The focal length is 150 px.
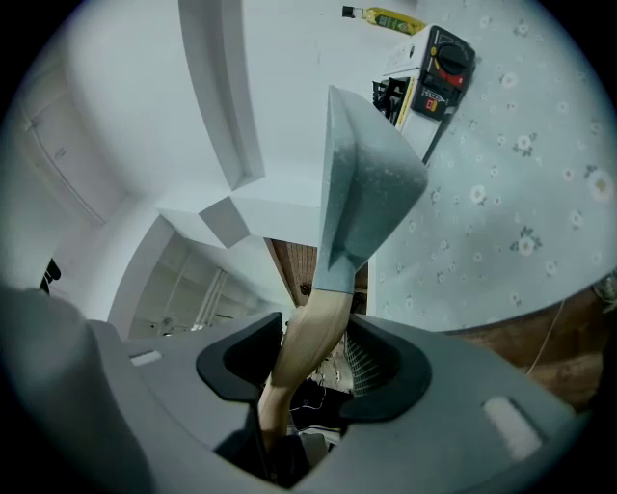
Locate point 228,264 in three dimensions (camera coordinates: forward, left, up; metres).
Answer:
(1.888, 1.146, -0.278)

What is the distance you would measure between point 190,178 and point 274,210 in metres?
0.540

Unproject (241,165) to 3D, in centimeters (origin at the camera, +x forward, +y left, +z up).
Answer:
(72.8, 39.4, 45.5)

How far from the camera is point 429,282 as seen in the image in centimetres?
16.5

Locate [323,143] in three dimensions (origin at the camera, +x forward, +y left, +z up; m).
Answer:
(0.577, -0.059, 0.458)

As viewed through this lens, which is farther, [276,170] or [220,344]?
[276,170]

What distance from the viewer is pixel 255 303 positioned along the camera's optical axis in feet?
13.543

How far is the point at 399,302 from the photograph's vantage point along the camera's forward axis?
21.6cm

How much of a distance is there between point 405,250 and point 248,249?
137.0cm

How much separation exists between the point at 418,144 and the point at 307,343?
297 millimetres

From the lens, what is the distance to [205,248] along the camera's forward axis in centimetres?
161.7

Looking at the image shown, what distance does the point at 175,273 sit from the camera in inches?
77.82

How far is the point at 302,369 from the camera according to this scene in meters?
0.069

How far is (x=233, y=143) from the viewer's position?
0.613 meters

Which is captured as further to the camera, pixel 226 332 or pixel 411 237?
pixel 411 237

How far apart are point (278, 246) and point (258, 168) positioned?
84.0 centimetres

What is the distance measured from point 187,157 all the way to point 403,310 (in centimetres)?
99.0

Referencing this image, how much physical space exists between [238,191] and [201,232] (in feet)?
1.268

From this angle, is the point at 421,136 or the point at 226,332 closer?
the point at 226,332

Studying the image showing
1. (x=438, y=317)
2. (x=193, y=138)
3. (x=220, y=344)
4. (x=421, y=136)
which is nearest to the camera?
(x=220, y=344)

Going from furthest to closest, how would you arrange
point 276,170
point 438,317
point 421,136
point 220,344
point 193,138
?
1. point 276,170
2. point 193,138
3. point 421,136
4. point 438,317
5. point 220,344

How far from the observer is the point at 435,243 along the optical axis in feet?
0.550

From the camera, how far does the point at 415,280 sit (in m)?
0.195
